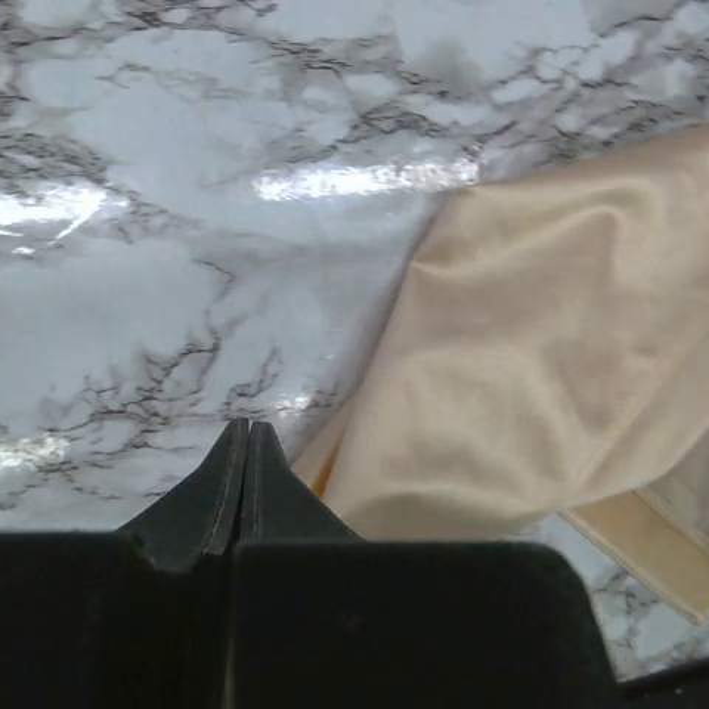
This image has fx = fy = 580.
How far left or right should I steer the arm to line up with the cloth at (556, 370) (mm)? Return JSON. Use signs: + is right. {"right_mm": 121}
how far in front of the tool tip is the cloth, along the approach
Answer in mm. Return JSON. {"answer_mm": 67}
